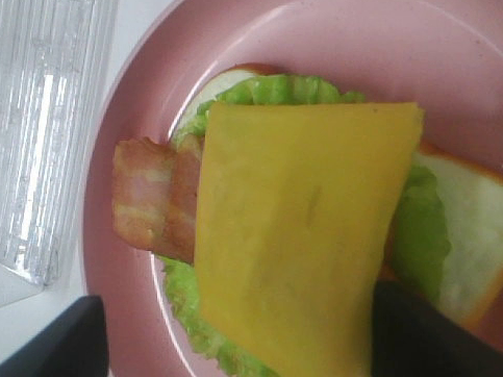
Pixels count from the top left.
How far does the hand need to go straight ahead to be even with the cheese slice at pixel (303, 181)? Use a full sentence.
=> The forward offset of the cheese slice at pixel (303, 181) from the gripper's fingertips along the gripper's axis is 1.8 centimeters.
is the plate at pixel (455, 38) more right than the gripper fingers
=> Yep.
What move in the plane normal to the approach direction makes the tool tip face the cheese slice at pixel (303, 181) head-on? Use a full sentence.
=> In the plane at right angles to the fingers, the tool must move to align with the cheese slice at pixel (303, 181) by 1.9 centimeters to the right and 2.9 centimeters up.
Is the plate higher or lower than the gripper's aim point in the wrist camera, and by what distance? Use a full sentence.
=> On the wrist cam picture, the plate is away from where the fingers aim, vertically, by 5.8 centimeters up.
